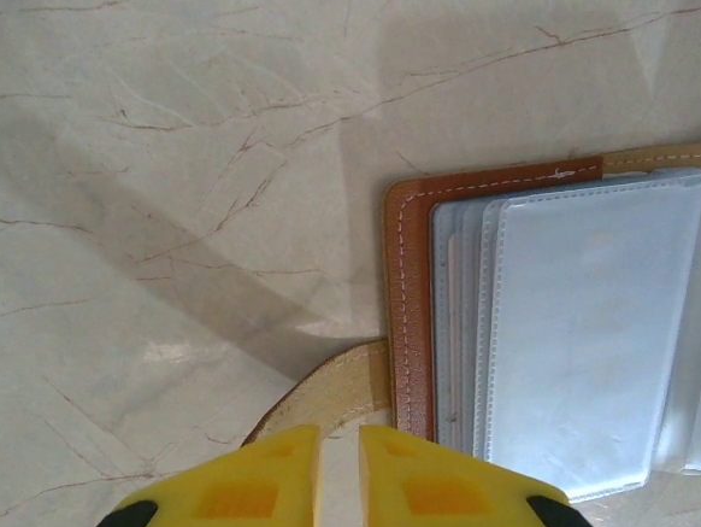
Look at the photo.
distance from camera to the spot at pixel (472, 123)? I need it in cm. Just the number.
11
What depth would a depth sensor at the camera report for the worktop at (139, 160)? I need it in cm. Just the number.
10
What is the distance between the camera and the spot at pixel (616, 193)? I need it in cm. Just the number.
11
